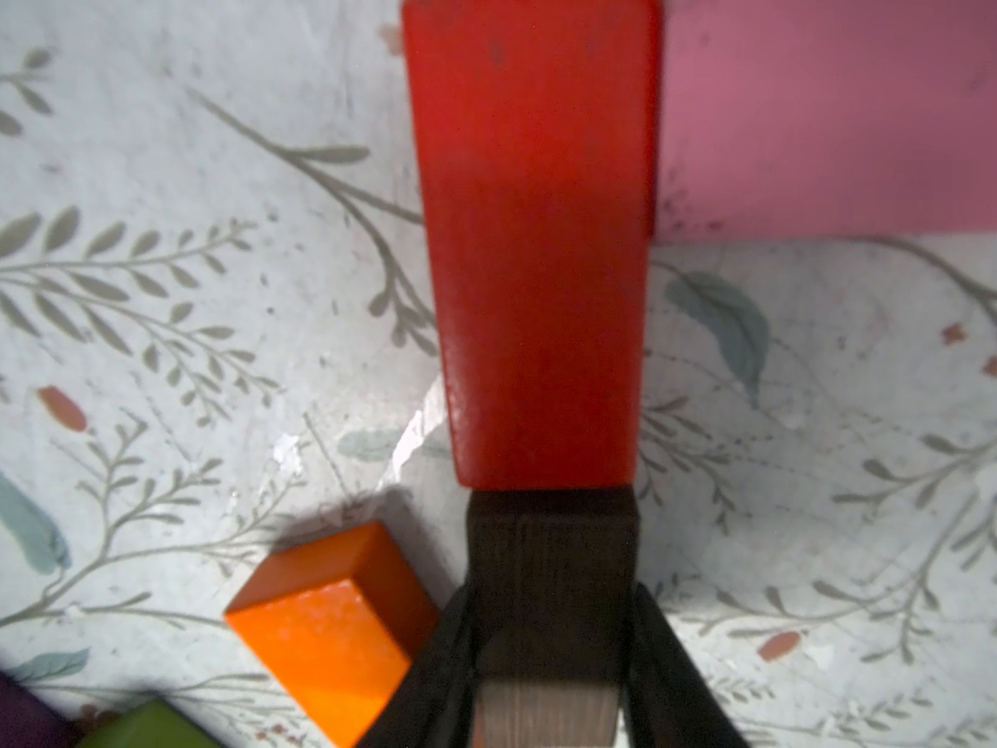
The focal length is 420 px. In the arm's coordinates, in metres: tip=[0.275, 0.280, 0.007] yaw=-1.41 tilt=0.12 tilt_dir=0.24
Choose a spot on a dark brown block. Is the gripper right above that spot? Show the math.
Dark brown block: at (551, 545)
Spot straight below the gripper: (559, 606)
Gap right in the picture ≈ -0.002 m
Gap up in the picture ≈ 0.031 m
Picture right, in the arm's axes = (cos(yaw), sin(yaw)) = (cos(-1.41), sin(-1.41)) = (0.160, -0.987)
Picture up, in the arm's axes = (-sin(yaw), cos(yaw)) = (0.987, 0.160)
Move = gap right × picture right + gap up × picture up = -0.002 × (0.160, -0.987) + 0.031 × (0.987, 0.160) = (0.030, 0.007) m
Goal = tip + move = (0.275, 0.280) + (0.030, 0.007) = (0.305, 0.287) m
Length of the move = √(0.030² + 0.007²) = 0.031 m
Lined up (within 0.02 m)? 0.031 ≥ 0.02, so no
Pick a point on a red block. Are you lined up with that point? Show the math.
Red block: at (539, 260)
Spot straight below the gripper: (559, 606)
Gap right in the picture ≈ -0.003 m
Gap up in the picture ≈ 0.073 m
Picture right, in the arm's axes = (cos(yaw), sin(yaw)) = (cos(-1.41), sin(-1.41)) = (0.160, -0.987)
Picture up, in the arm's axes = (-sin(yaw), cos(yaw)) = (0.987, 0.160)
Move = gap right × picture right + gap up × picture up = -0.003 × (0.160, -0.987) + 0.073 × (0.987, 0.160) = (0.072, 0.015) m
Goal = tip + move = (0.275, 0.280) + (0.072, 0.015) = (0.347, 0.295) m
Length of the move = √(0.072² + 0.015²) = 0.074 m
Lined up (within 0.02 m)? 0.074 ≥ 0.02, so no
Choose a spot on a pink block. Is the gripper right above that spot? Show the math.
Pink block: at (881, 117)
Spot straight below the gripper: (559, 606)
Gap right in the picture ≈ 0.036 m
Gap up in the picture ≈ 0.089 m
Picture right, in the arm's axes = (cos(yaw), sin(yaw)) = (cos(-1.41), sin(-1.41)) = (0.160, -0.987)
Picture up, in the arm's axes = (-sin(yaw), cos(yaw)) = (0.987, 0.160)
Move = gap right × picture right + gap up × picture up = 0.036 × (0.160, -0.987) + 0.089 × (0.987, 0.160) = (0.094, -0.021) m
Goal = tip + move = (0.275, 0.280) + (0.094, -0.021) = (0.369, 0.259) m
Length of the move = √(0.094² + (-0.021)²) = 0.096 m
Lined up (within 0.02 m)? 0.096 ≥ 0.02, so no
